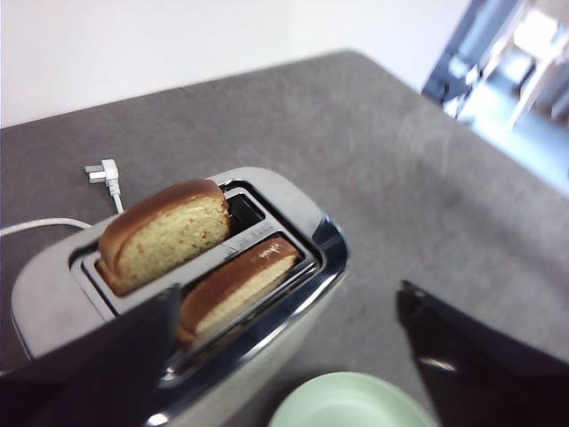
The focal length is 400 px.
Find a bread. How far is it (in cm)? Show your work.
Position in the image: (176, 224)
Edges: (98, 267), (224, 198)
Span in the image = √((224 − 98)² + (267 − 198)²) = 144 px
Real span ≈ 10.7 cm
Depth = focal length × real span / span in the image = 400 × 10.7 / 144 = 29.7 cm
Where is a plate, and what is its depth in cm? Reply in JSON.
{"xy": [339, 399], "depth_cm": 45.4}
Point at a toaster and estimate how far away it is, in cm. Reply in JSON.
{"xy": [62, 298], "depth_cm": 27.8}
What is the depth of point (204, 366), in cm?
27.0
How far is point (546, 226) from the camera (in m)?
0.760
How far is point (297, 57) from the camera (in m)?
0.964
